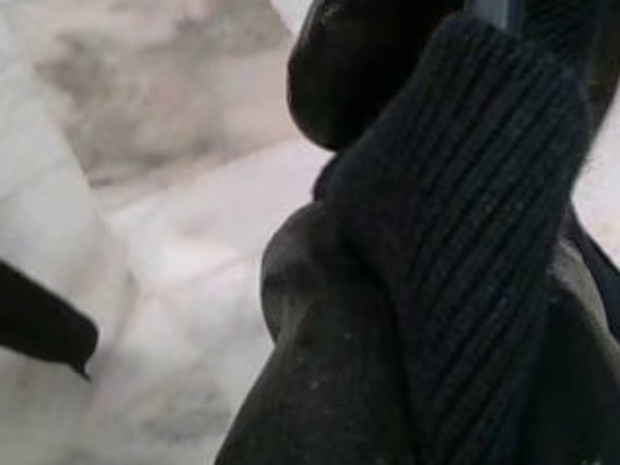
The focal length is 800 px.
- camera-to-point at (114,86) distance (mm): 1021
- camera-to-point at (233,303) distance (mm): 887
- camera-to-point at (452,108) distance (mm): 62
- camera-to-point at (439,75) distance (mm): 63
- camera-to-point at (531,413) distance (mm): 56
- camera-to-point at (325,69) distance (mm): 116
